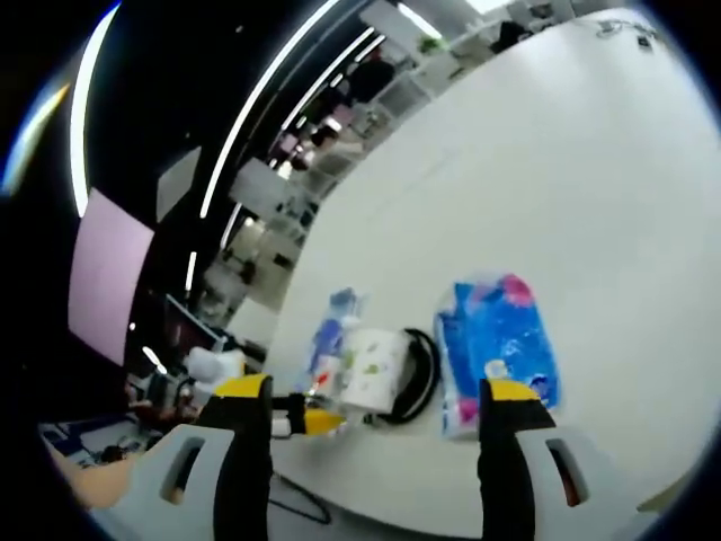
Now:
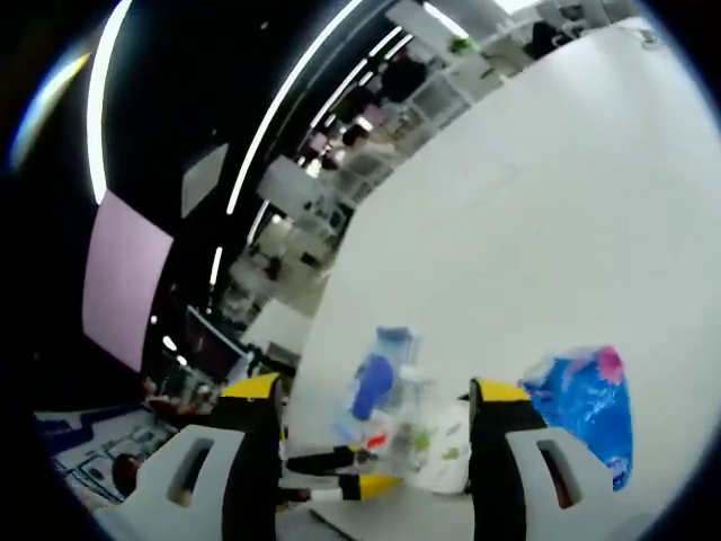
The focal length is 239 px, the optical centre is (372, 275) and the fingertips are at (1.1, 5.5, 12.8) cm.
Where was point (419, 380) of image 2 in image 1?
[356, 325]
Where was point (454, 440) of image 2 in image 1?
[373, 357]
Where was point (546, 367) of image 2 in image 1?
[454, 296]
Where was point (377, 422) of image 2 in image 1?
[322, 363]
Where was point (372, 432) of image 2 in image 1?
[317, 372]
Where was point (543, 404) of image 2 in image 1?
[454, 332]
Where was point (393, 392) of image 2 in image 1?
[337, 341]
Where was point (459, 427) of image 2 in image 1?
[377, 346]
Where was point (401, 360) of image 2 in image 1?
[347, 316]
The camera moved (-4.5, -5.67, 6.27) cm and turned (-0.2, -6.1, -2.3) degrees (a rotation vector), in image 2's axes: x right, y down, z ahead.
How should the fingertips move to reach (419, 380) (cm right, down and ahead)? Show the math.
Match in image 1: (356, 325)
Lens distortion: too large to triangulate
Depth by eye ~ 29.6 cm
Right of the camera ~ 6.3 cm
Down from the camera ~ 14.1 cm
From the fingertips = (right, down, depth) - fingertips = (6.3, 14.1, 29.6) - (1.1, 5.5, 12.8) = (5.2, 8.6, 16.8) cm
If I closed now, would that point be between the fingertips? no
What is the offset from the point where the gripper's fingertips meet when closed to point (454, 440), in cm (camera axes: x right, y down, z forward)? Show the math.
Match in image 1: (373, 357)
Lens distortion: too large to triangulate
Depth by eye ~ 15.1 cm
Right of the camera ~ 6.6 cm
Down from the camera ~ 13.3 cm
From the fingertips = (right, down, depth) - fingertips = (6.6, 13.3, 15.1) - (1.1, 5.5, 12.8) = (5.5, 7.8, 2.3) cm
If I closed now, would that point be between the fingertips? no
